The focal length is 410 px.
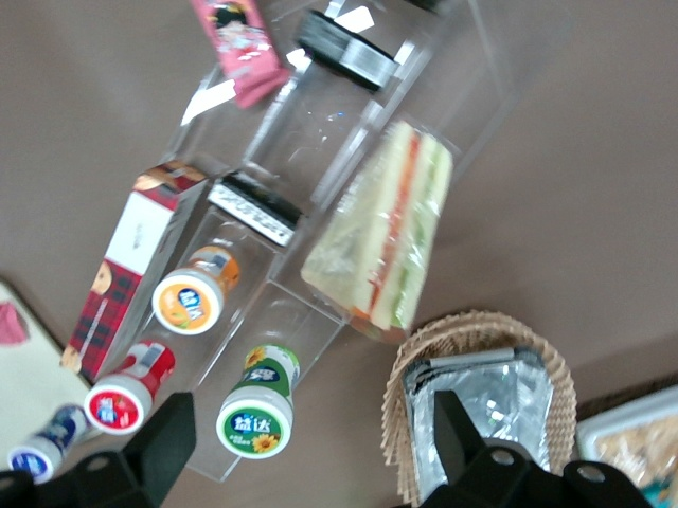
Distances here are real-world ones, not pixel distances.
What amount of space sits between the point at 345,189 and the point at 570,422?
40.0 centimetres

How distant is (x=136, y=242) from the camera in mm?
381

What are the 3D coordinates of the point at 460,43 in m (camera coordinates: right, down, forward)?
(0.121, -0.219, 0.419)

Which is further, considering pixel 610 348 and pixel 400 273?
pixel 610 348

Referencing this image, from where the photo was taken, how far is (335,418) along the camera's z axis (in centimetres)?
57.9

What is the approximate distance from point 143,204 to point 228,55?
15.6 cm

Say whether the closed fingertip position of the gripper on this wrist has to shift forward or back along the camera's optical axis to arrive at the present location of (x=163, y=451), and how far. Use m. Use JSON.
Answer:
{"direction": "back", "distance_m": 0.040}

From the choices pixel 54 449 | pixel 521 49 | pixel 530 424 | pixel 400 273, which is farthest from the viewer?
pixel 54 449

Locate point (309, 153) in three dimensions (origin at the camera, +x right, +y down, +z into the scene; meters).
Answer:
(-0.038, -0.113, 0.460)

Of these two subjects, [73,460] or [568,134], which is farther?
[73,460]

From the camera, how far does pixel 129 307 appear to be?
408 mm

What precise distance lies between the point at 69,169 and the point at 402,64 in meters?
0.399

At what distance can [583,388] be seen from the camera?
1.808ft

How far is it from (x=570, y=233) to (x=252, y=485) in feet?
1.898

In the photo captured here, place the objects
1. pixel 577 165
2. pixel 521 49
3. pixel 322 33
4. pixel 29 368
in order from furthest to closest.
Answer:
1. pixel 29 368
2. pixel 577 165
3. pixel 521 49
4. pixel 322 33

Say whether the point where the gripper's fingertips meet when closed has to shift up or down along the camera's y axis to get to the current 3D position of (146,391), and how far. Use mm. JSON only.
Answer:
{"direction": "down", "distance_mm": 75}

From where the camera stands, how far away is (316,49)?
0.971ft

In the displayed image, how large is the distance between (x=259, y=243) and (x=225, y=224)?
0.043m

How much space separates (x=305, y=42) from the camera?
29.5cm

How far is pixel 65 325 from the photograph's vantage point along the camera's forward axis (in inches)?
21.40

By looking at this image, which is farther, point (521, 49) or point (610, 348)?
point (610, 348)

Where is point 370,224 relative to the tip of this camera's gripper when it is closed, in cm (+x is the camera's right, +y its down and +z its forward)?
(2.6, -7.2, 10.0)

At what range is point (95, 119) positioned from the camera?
45.6 centimetres

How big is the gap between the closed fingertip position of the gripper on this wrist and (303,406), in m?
0.452

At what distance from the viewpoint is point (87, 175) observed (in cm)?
47.7

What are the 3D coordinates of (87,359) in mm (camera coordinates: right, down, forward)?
(-270, 110, 426)

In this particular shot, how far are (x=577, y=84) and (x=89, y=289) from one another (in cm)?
62.8
